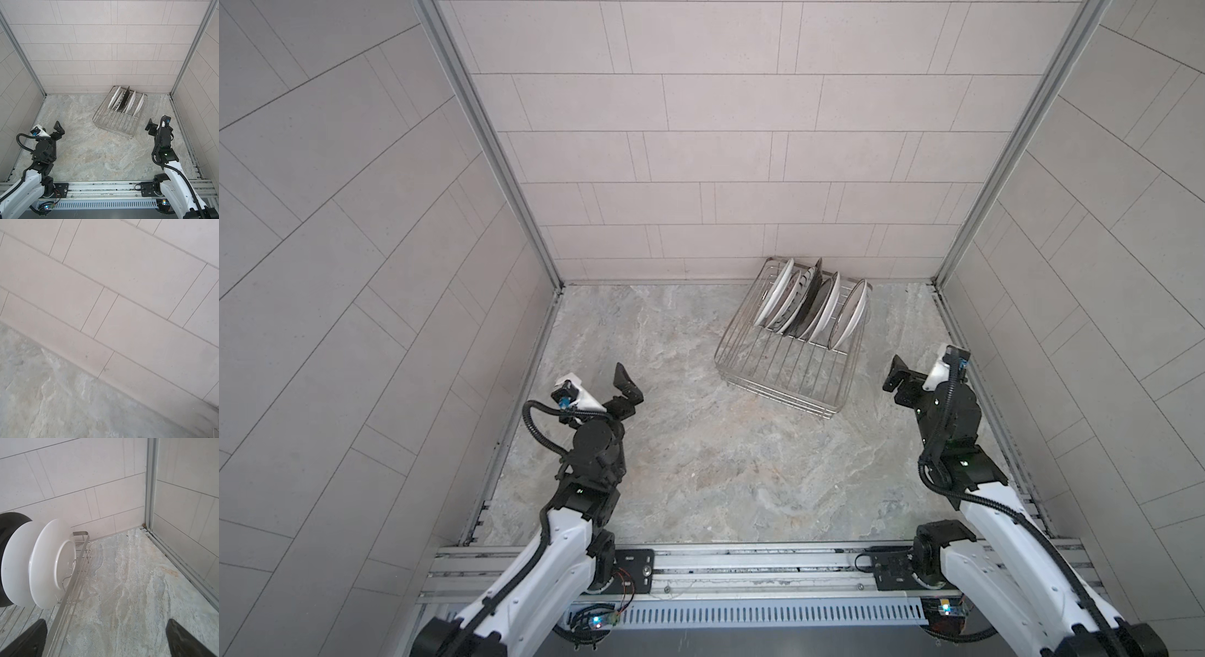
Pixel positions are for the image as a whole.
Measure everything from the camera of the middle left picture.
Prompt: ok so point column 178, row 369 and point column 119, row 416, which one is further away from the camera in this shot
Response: point column 178, row 369

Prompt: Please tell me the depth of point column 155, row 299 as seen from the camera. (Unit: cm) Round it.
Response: 58 cm

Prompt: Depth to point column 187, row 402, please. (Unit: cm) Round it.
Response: 66 cm

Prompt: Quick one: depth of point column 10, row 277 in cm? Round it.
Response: 55 cm

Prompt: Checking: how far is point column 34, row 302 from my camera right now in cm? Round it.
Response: 57 cm

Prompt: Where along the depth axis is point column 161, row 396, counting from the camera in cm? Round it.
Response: 66 cm

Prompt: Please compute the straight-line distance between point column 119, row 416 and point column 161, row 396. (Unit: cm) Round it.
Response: 18 cm

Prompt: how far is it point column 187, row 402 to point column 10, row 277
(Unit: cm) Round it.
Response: 54 cm

